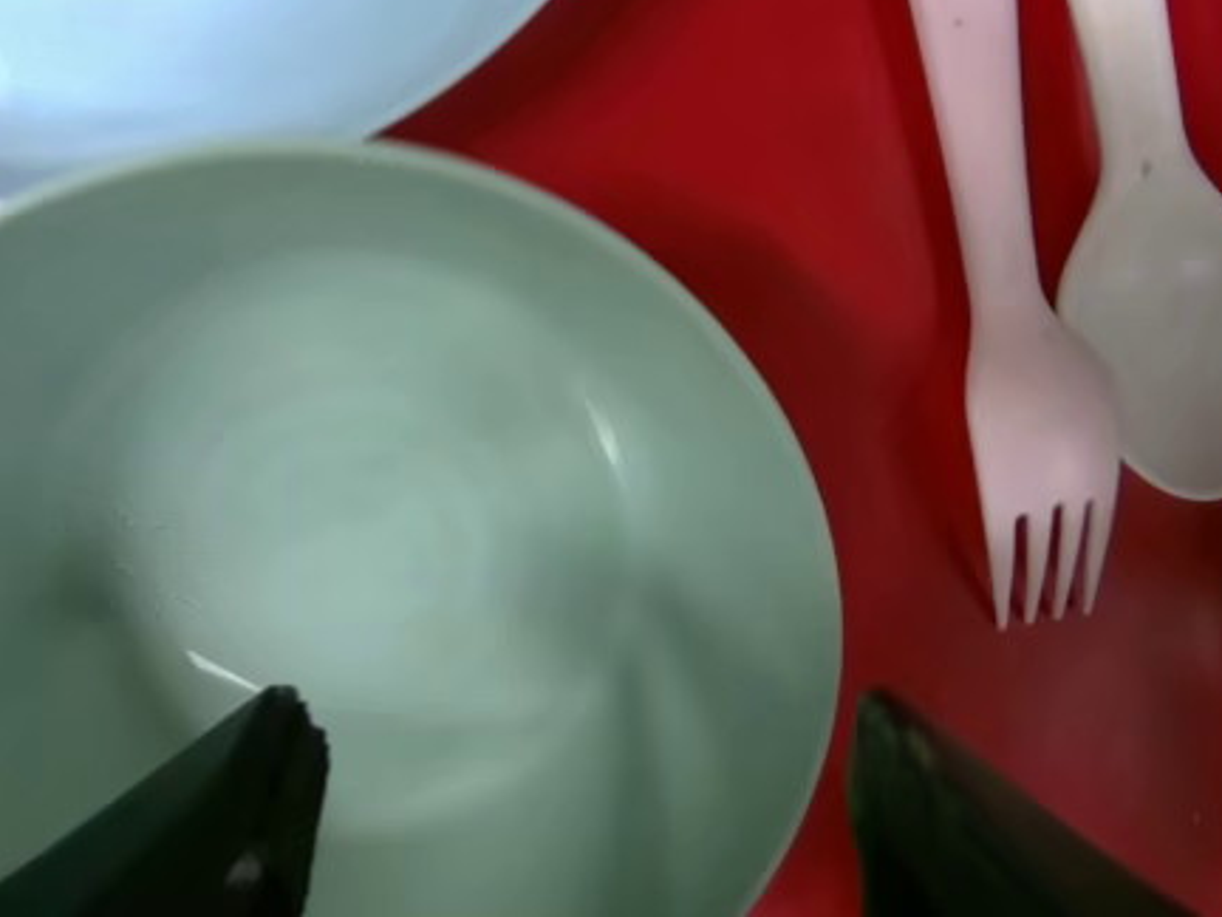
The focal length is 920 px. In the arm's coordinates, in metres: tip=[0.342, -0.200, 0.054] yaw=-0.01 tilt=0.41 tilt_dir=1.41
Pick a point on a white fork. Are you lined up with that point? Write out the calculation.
White fork: at (1042, 389)
Spot straight below the gripper: (559, 596)
Gap right in the image ≈ 0.078 m
Gap up in the image ≈ 0.036 m
Image right, in the arm's axes = (cos(yaw), sin(yaw)) = (cos(-0.01), sin(-0.01)) = (1.000, -0.010)
Image up, in the arm's axes = (-sin(yaw), cos(yaw)) = (0.010, 1.000)
Move = gap right × image right + gap up × image up = 0.078 × (1.000, -0.010) + 0.036 × (0.010, 1.000) = (0.078, 0.035) m
Goal = tip + move = (0.342, -0.200) + (0.078, 0.035) = (0.420, -0.165) m
Length of the move = √(0.078² + 0.035²) = 0.085 m
Lined up (within 0.02 m)? 0.085 ≥ 0.02, so no
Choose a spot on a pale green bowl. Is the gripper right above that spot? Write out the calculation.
Pale green bowl: at (281, 420)
Spot straight below the gripper: (559, 596)
Gap right in the image ≈ -0.044 m
Gap up in the image ≈ 0.029 m
Image right, in the arm's axes = (cos(yaw), sin(yaw)) = (cos(-0.01), sin(-0.01)) = (1.000, -0.010)
Image up, in the arm's axes = (-sin(yaw), cos(yaw)) = (0.010, 1.000)
Move = gap right × image right + gap up × image up = -0.044 × (1.000, -0.010) + 0.029 × (0.010, 1.000) = (-0.044, 0.029) m
Goal = tip + move = (0.342, -0.200) + (-0.044, 0.029) = (0.298, -0.171) m
Length of the move = √((-0.044)² + 0.029²) = 0.053 m
Lined up (within 0.02 m)? 0.053 ≥ 0.02, so no
